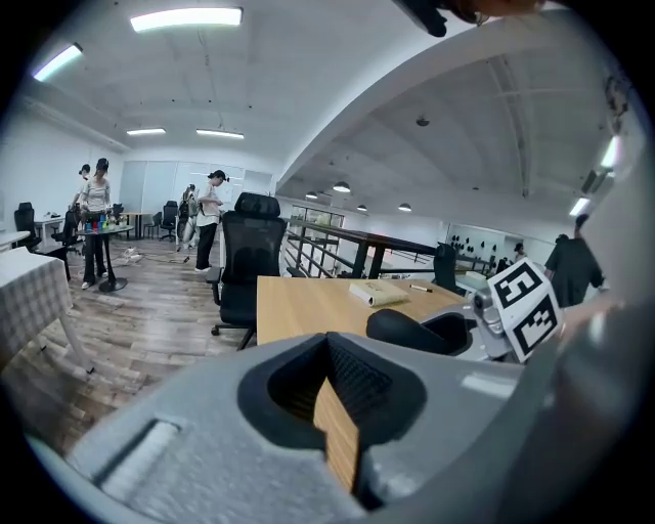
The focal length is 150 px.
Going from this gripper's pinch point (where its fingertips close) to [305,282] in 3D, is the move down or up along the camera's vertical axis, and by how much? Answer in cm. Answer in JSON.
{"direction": "down", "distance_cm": 5.2}

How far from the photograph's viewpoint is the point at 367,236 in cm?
90.9

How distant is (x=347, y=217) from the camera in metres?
7.75

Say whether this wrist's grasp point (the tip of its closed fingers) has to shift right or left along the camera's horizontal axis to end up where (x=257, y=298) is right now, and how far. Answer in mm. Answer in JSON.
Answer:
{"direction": "left", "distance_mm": 234}

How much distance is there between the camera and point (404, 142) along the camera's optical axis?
3195 mm

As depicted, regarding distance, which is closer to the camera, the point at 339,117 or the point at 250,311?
the point at 250,311

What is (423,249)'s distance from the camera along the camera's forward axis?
4.000 feet

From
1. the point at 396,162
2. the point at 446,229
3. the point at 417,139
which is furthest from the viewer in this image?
the point at 446,229

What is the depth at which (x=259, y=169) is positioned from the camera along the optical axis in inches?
168.99

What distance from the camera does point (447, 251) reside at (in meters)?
1.17

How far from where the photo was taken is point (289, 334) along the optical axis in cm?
34.2

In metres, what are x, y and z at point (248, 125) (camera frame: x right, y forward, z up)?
(-2.193, 3.197, 3.728)

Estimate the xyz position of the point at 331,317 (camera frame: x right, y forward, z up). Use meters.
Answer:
(0.012, 0.448, -0.177)

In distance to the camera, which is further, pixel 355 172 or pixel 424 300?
pixel 355 172

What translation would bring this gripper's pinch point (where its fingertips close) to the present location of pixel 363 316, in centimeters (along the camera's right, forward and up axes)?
(11.2, 37.0, -13.5)

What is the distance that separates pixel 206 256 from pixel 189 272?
384 mm

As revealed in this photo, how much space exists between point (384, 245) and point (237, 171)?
5.04 m

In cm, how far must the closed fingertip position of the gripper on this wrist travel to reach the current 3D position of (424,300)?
77.3

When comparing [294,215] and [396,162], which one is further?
[294,215]

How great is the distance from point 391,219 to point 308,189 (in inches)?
157.67

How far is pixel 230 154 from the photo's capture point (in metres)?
3.69

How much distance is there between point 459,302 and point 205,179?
5.77m

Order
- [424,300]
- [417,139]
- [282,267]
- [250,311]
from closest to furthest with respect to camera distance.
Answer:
[424,300] → [250,311] → [282,267] → [417,139]

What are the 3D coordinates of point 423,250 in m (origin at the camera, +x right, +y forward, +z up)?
(0.837, 1.219, 0.079)

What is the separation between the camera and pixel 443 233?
5437 millimetres

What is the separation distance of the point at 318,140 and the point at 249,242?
1.72 metres

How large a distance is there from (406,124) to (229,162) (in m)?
4.86
